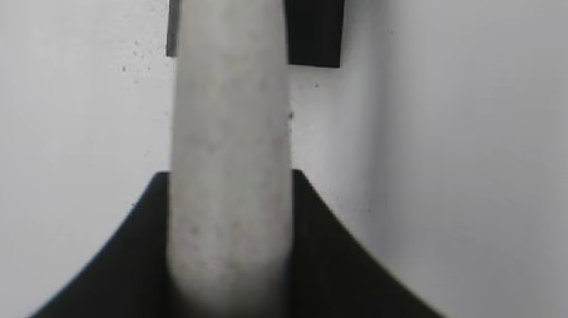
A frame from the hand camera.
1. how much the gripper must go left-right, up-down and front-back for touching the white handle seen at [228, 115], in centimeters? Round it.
0 cm to the left, 4 cm up and 3 cm back in the hand's frame.
